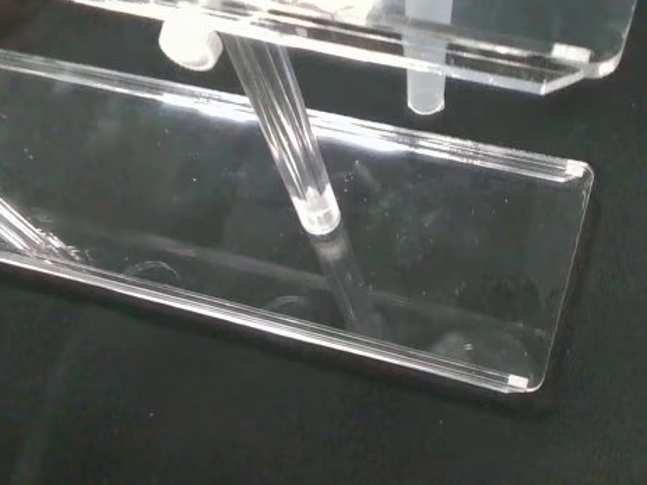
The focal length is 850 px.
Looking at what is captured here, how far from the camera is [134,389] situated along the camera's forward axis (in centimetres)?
33.0

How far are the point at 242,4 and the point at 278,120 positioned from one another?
0.099 metres

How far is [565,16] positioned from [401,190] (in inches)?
7.62

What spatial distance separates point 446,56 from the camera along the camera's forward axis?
0.527 feet

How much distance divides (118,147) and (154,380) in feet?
0.362

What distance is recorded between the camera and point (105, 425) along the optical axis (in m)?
0.326

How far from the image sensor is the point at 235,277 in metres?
0.343

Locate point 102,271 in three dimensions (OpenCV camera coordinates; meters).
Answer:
(-0.090, 0.012, 0.355)

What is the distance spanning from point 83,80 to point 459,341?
0.213m

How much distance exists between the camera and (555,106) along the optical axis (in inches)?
13.85

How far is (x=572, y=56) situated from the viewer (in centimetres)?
15.1

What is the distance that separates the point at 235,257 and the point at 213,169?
44 mm

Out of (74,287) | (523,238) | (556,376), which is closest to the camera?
(556,376)

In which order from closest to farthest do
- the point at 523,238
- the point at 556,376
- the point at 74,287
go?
the point at 556,376
the point at 523,238
the point at 74,287

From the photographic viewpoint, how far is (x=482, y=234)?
1.087ft

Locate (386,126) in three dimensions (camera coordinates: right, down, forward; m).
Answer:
(0.027, -0.049, 0.361)

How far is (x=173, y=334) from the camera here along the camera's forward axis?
337 millimetres

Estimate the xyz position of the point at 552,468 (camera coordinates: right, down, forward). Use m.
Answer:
(0.079, 0.078, 0.289)

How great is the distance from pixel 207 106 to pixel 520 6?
0.795ft

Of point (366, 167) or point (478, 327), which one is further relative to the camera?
point (366, 167)

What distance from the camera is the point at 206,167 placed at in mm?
368

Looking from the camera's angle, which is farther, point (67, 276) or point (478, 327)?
point (67, 276)
